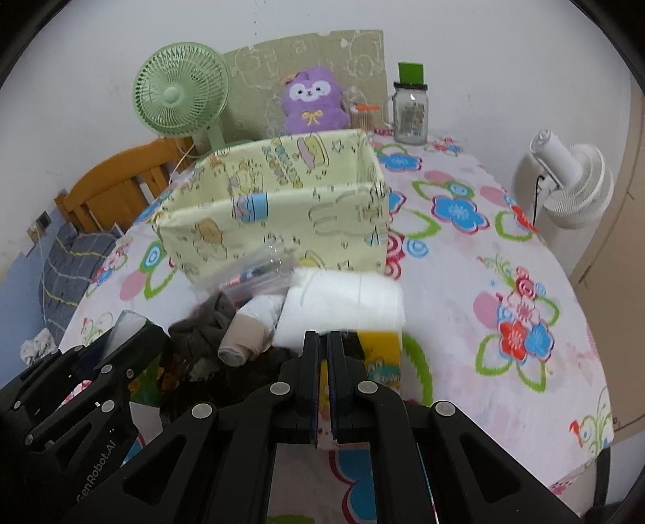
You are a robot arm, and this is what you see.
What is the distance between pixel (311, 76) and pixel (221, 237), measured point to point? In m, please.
about 0.497 m
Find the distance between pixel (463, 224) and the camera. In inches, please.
about 10.4 in
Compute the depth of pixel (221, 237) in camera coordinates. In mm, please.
about 183 mm
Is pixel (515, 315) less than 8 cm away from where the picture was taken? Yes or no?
no
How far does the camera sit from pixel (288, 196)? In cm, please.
about 15.9 cm
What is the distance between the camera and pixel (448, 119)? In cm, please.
about 50.3 cm
